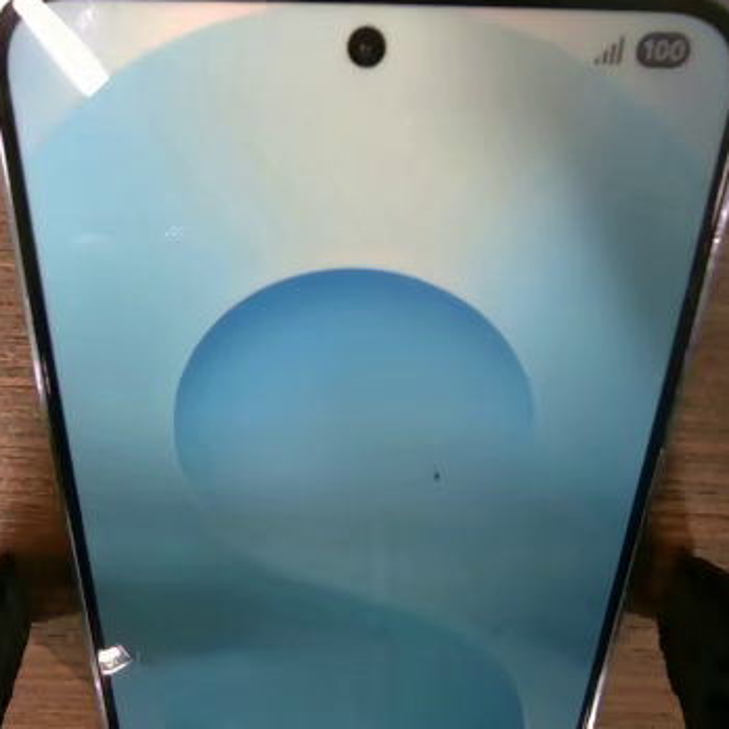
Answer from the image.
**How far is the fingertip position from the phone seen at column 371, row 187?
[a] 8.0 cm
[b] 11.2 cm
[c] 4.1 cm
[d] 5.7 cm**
[d]

